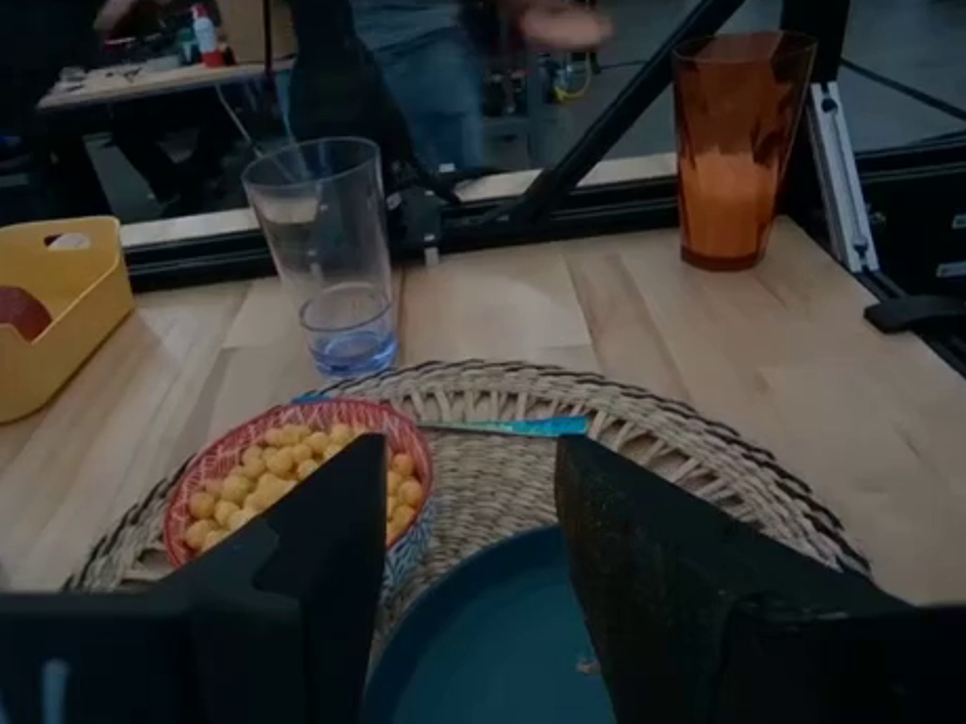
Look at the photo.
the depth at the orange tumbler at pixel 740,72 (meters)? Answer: 0.448 m
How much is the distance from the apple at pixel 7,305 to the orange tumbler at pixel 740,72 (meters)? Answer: 0.538 m
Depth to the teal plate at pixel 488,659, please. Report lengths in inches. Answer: 10.2 in
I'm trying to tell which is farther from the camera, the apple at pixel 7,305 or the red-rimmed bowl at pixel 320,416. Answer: The apple
